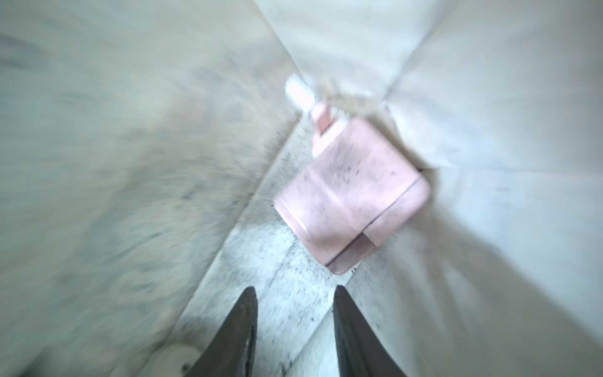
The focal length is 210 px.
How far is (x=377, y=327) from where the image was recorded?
13.9cm

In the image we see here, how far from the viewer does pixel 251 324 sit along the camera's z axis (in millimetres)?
88

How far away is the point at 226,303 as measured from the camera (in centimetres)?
18.4

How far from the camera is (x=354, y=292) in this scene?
6.27 inches
